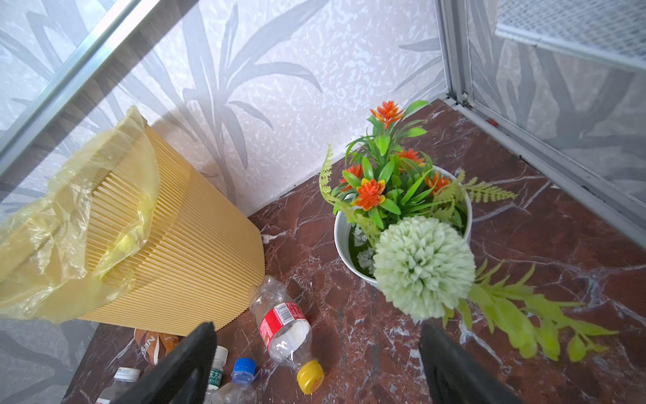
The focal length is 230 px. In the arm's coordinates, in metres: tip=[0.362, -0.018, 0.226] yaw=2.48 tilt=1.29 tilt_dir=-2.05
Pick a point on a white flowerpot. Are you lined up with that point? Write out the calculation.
White flowerpot: pixel (346, 258)
Going straight down, the gripper lands at: (425, 393)
Error right in the image ≈ -0.026 m
Error up in the image ≈ 0.098 m
Image right, in the arm's axes = (cos(yaw), sin(yaw)) = (cos(2.48), sin(2.48)) = (-0.789, 0.614)
Image up, in the arm's axes = (-sin(yaw), cos(yaw)) = (-0.614, -0.789)
Move = error right · image right + error up · image up = -0.026 · (-0.789, 0.614) + 0.098 · (-0.614, -0.789) = (-0.040, -0.093) m
Goal = tip + move = (0.362, -0.018) + (-0.040, -0.093) = (0.322, -0.111) m
Distance to move = √((-0.040)² + (-0.093)²) = 0.101 m
Lined up (within 0.02 m)? 0.101 ≥ 0.02, so no
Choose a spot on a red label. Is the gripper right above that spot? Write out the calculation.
Red label: pixel (286, 313)
Going straight down, the gripper lands at: (425, 393)
Error right in the image ≈ -0.141 m
Error up in the image ≈ 0.084 m
Image right, in the arm's axes = (cos(yaw), sin(yaw)) = (cos(2.48), sin(2.48)) = (-0.789, 0.614)
Image up, in the arm's axes = (-sin(yaw), cos(yaw)) = (-0.614, -0.789)
Move = error right · image right + error up · image up = -0.141 · (-0.789, 0.614) + 0.084 · (-0.614, -0.789) = (0.060, -0.153) m
Goal = tip + move = (0.362, -0.018) + (0.060, -0.153) = (0.422, -0.171) m
Distance to move = √(0.060² + (-0.153)²) = 0.164 m
Lined up (within 0.02 m)? 0.164 ≥ 0.02, so no
